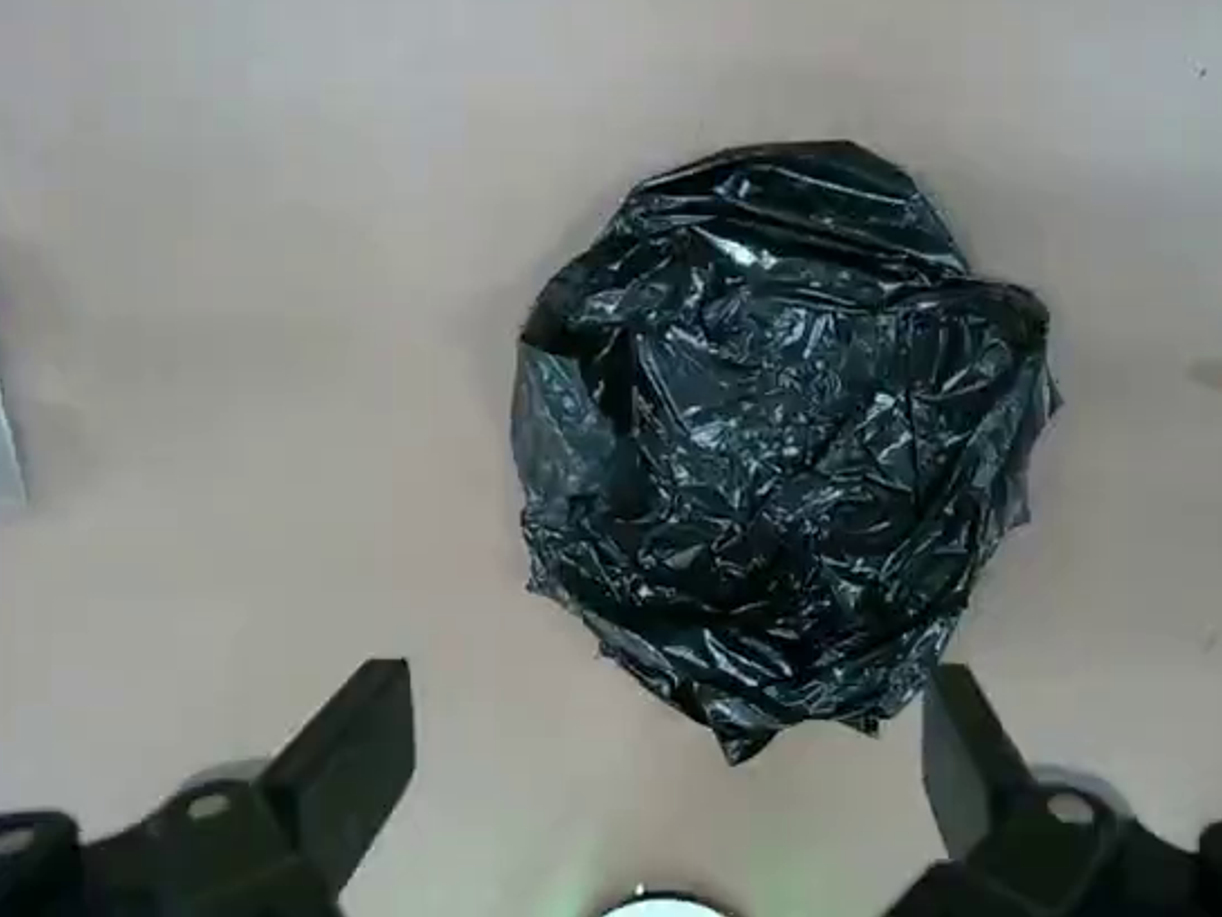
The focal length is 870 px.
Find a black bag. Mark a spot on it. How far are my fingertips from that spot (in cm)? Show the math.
Where the fingertips would meet: pixel (672, 678), depth ≈ 15.6 cm
Black bag: pixel (783, 440), depth ≈ 56.8 cm
Ahead = object depth − fingertip depth = 56.8 − 15.6 = 41.2 cm
Right of the fingertips ≈ 5.0 cm
Down from the fingertips ≈ -2.1 cm
Straight-line distance = √(ahead² + right² + down²) = √(41.2² + 5.0² + (-2.1)²) = 41.6 cm
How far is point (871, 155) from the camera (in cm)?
49.9
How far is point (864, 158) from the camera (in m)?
0.497
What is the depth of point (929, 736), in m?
0.156
